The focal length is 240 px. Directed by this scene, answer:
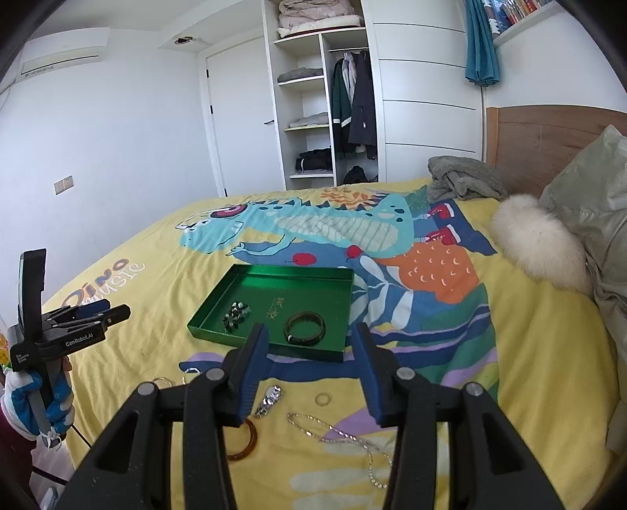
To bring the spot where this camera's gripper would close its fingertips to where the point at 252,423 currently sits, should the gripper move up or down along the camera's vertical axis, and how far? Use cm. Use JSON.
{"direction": "down", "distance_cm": 18.7}

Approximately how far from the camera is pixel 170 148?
1.890 m

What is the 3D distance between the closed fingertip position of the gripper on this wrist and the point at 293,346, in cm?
25.4

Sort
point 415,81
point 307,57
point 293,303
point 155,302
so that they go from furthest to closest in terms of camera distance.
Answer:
point 307,57 → point 415,81 → point 155,302 → point 293,303

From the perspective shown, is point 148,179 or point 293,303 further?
point 148,179

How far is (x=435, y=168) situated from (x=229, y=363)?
3.060 ft

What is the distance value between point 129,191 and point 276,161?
145.0 centimetres

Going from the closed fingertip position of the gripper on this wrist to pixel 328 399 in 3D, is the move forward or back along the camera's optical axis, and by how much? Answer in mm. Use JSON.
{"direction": "forward", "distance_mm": 177}

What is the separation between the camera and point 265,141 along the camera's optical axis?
215.8 centimetres

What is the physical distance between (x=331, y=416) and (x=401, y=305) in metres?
0.243

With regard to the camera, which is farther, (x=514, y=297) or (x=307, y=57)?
(x=307, y=57)

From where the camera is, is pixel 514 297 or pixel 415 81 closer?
pixel 514 297

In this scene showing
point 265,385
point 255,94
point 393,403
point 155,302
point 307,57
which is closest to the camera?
point 393,403

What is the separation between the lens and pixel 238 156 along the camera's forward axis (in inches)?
92.24

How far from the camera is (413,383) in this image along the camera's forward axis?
0.229 feet

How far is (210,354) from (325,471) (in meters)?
0.285

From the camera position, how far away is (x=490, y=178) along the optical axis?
0.650 metres

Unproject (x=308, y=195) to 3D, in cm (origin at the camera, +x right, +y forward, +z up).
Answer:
(-0.6, 115.3, 33.9)

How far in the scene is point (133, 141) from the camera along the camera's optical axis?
1.477 metres

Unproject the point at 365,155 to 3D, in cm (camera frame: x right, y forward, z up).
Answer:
(43.2, 172.5, 85.4)

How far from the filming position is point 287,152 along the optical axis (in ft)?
5.610

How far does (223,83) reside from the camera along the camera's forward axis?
1.898 m

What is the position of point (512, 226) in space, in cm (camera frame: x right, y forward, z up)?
(40.5, 35.0, 7.6)

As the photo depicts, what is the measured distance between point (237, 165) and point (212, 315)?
2.334 meters

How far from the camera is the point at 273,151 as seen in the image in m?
2.197

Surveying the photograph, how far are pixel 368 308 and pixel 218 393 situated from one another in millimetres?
403

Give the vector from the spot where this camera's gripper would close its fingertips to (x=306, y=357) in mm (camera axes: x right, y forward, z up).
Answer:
(-7, 241, -114)
